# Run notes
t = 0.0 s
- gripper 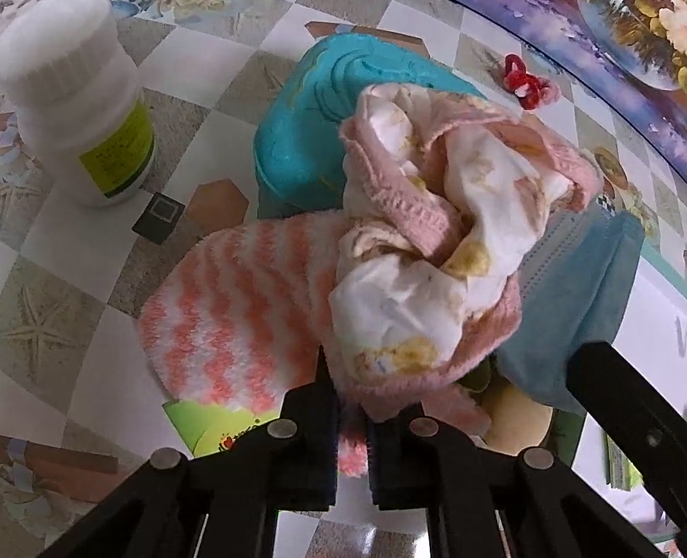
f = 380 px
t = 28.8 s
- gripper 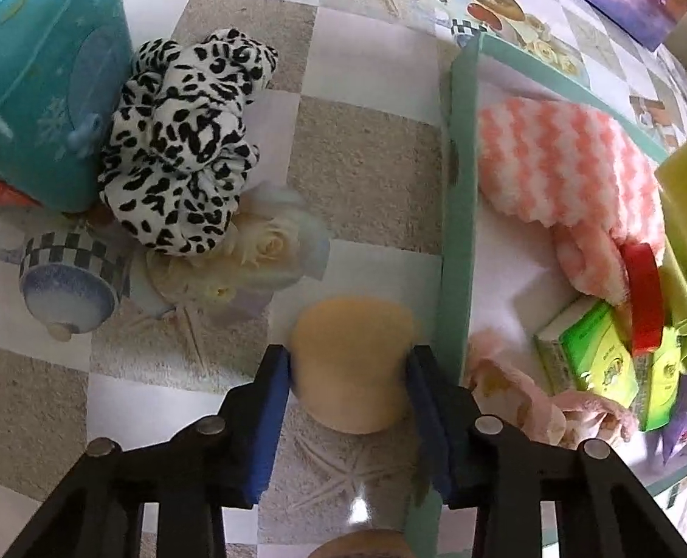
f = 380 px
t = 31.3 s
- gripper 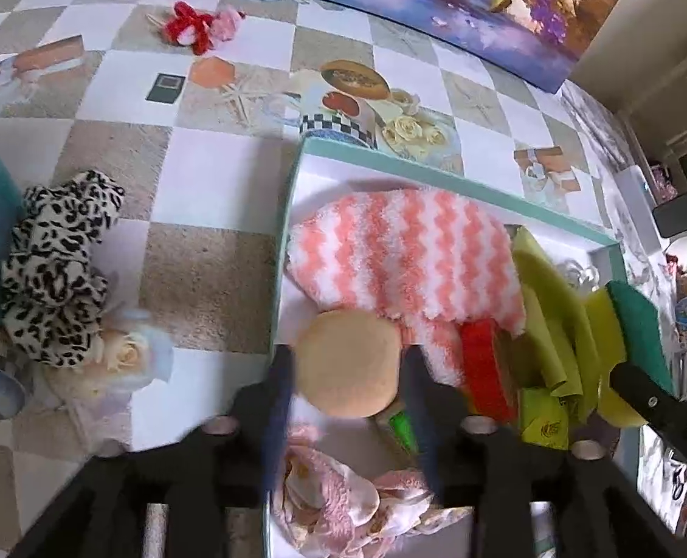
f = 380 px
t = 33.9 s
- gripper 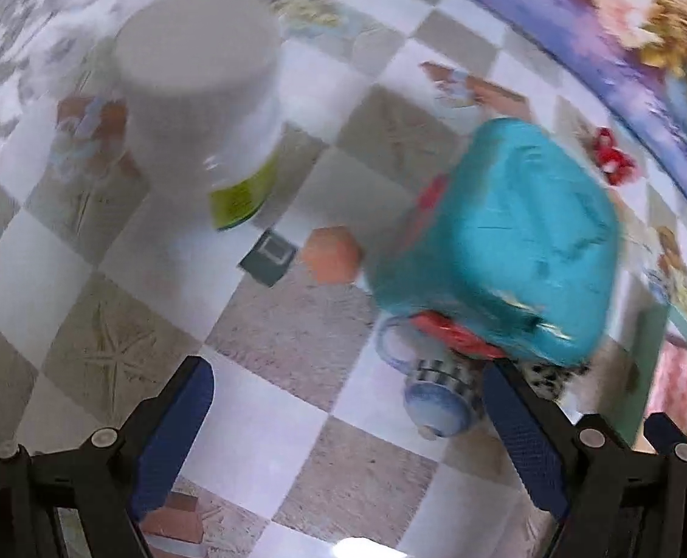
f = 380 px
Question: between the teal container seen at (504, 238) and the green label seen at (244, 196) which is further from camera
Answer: green label

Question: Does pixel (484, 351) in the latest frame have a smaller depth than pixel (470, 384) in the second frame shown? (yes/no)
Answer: no

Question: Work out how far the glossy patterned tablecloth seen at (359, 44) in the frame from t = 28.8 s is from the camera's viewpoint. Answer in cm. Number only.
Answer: 15.5

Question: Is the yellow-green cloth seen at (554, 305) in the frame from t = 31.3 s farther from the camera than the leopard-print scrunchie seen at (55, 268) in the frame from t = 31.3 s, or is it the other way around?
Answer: yellow-green cloth

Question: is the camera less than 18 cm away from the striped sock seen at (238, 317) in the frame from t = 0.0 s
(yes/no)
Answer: yes

